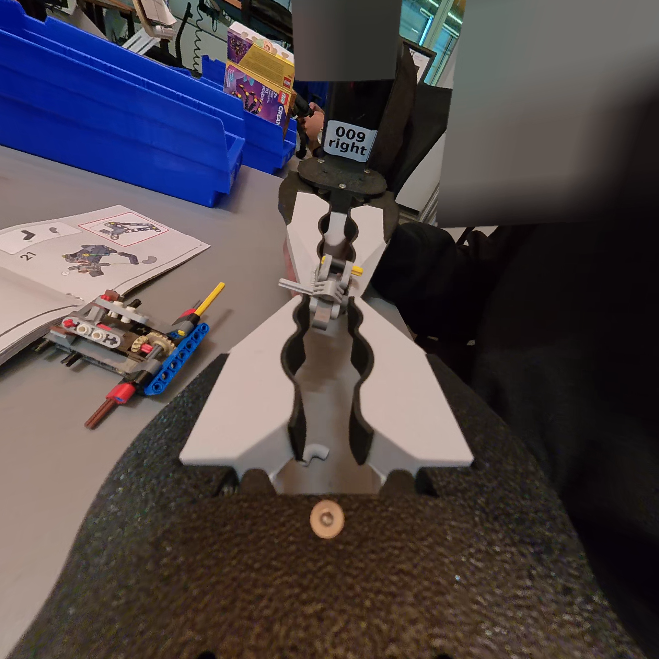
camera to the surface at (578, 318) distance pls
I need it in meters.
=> roughly 0.199 m
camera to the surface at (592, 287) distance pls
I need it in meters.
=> roughly 0.196 m
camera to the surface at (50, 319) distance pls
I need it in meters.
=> roughly 0.159 m
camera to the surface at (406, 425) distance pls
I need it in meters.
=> roughly 0.072 m
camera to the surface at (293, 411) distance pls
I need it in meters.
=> roughly 0.075 m
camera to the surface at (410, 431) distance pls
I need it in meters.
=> roughly 0.070 m
